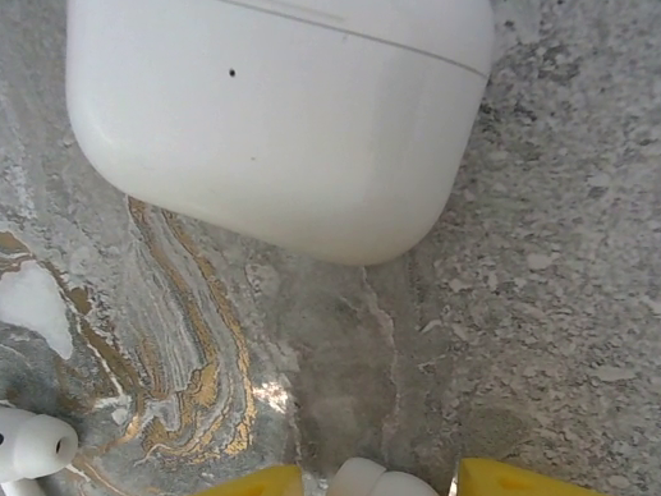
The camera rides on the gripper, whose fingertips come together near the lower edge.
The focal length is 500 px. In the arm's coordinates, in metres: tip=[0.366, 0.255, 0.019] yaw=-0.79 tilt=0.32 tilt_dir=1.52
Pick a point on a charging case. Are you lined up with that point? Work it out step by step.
Charging case: pixel (298, 119)
Spot straight below the gripper: (380, 484)
Error right in the picture ~ -0.006 m
Error up in the picture ~ 0.064 m
Picture right, in the arm's axes = (cos(yaw), sin(yaw)) = (cos(-0.79), sin(-0.79)) = (0.704, -0.710)
Picture up, in the arm's axes = (-sin(yaw), cos(yaw)) = (0.710, 0.704)
Move = error right * picture right + error up * picture up = -0.006 * (0.704, -0.710) + 0.064 * (0.710, 0.704) = (0.041, 0.049) m
Target = tip + move = (0.366, 0.255) + (0.041, 0.049) = (0.407, 0.304) m
Length of the move = sqrt(0.041**2 + 0.049**2) = 0.064 m
Lined up (within 0.02 m)? 0.064 >= 0.02, so no
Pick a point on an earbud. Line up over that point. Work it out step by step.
Earbud: pixel (13, 448)
Spot straight below the gripper: (380, 484)
Error right in the picture ~ -0.076 m
Error up in the picture ~ 0.004 m
Picture right, in the arm's axes = (cos(yaw), sin(yaw)) = (cos(-0.79), sin(-0.79)) = (0.704, -0.710)
Picture up, in the arm's axes = (-sin(yaw), cos(yaw)) = (0.710, 0.704)
Move = error right * picture right + error up * picture up = -0.076 * (0.704, -0.710) + 0.004 * (0.710, 0.704) = (-0.051, 0.057) m
Target = tip + move = (0.366, 0.255) + (-0.051, 0.057) = (0.315, 0.312) m
Length of the move = sqrt((-0.051)**2 + 0.057**2) = 0.076 m
Lined up to begin with (within 0.02 m)? 0.076 >= 0.02, so no
